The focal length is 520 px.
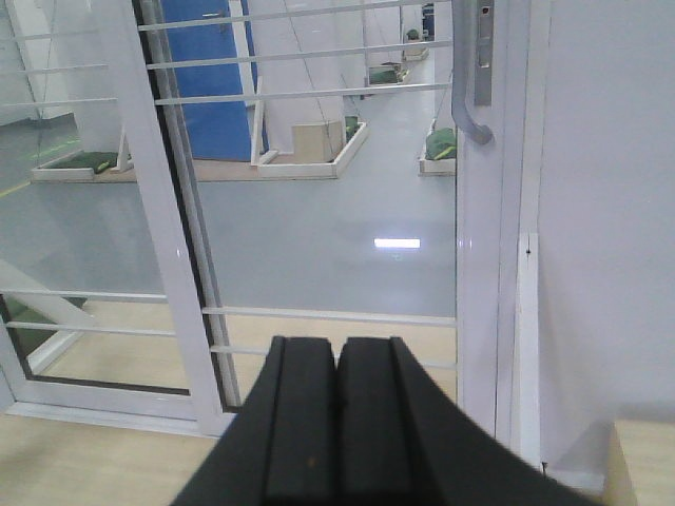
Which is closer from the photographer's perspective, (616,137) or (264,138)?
(616,137)

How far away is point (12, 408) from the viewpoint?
1515 millimetres

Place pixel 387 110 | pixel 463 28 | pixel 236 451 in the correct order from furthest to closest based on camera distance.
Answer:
pixel 387 110 → pixel 463 28 → pixel 236 451

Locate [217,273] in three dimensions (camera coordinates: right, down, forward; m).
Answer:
(-0.259, 0.082, 1.133)

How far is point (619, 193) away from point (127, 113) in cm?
90.6

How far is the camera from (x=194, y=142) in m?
1.027

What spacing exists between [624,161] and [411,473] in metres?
0.905

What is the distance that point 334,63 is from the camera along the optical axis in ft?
2.957

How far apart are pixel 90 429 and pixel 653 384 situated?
1339 mm

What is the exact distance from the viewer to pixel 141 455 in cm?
130.2

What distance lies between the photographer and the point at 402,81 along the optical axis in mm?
891

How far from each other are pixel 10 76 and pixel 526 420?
1.188 meters

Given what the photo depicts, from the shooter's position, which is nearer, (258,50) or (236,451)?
(236,451)

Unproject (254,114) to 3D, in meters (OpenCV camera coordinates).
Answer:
(-0.154, -0.228, 0.975)

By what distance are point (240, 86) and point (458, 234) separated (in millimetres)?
481

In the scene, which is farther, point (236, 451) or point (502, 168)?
point (502, 168)

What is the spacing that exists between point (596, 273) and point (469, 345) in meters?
0.269

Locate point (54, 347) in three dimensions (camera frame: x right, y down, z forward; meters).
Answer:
(-0.761, 0.301, 1.417)

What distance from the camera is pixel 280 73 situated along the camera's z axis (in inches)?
36.73

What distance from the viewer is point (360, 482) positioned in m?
0.076

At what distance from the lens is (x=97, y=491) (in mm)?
1212

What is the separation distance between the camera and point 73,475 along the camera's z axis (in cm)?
126.4

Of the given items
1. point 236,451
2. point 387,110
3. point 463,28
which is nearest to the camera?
point 236,451
